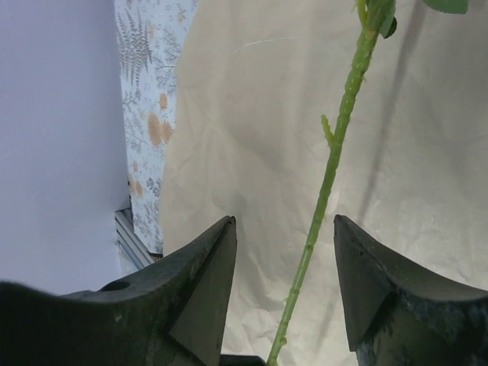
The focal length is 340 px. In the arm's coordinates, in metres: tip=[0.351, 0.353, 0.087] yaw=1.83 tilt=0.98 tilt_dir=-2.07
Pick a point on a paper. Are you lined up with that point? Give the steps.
Paper: pixel (475, 179)
Spot straight below the gripper: (384, 188)
Gap right in the picture ≈ 0.049 m
Gap up in the picture ≈ 0.015 m
Picture right, in the arm's axes = (cos(yaw), sin(yaw)) = (cos(1.83), sin(1.83)) = (-0.256, 0.967)
Picture up, in the arm's axes = (-sin(yaw), cos(yaw)) = (-0.967, -0.256)
Move = gap right × picture right + gap up × picture up = 0.049 × (-0.256, 0.967) + 0.015 × (-0.967, -0.256) = (-0.027, 0.044) m
New position = tip + move = (0.351, 0.353) + (-0.027, 0.044) = (0.324, 0.397) m
Length of the move = √((-0.027)² + 0.044²) = 0.052 m
Lined up (within 0.02 m)? 0.052 ≥ 0.02, so no
